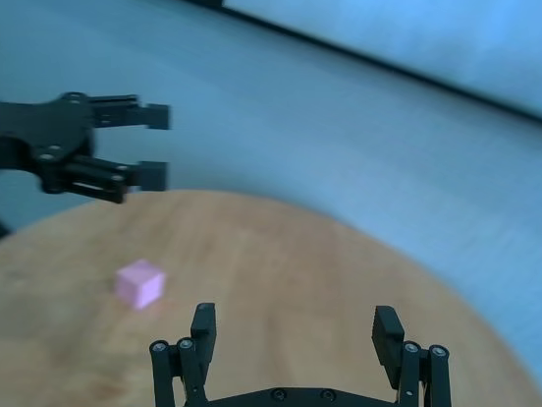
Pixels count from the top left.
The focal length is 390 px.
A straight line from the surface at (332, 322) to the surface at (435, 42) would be 14.1in long.
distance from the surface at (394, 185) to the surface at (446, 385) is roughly 18.7in
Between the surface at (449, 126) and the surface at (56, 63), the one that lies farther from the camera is the surface at (56, 63).
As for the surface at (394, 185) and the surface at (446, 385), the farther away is the surface at (394, 185).
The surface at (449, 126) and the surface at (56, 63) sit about 37.1in from each other.
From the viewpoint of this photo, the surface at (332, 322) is 16.5in away.
